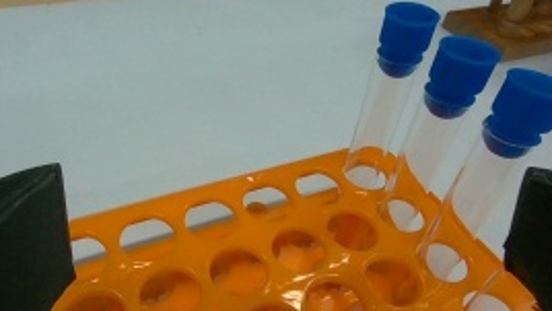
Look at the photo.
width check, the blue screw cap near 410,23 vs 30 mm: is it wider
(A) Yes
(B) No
B

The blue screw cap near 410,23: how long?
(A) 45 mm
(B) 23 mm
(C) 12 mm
B

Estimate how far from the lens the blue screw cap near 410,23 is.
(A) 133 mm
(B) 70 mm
A

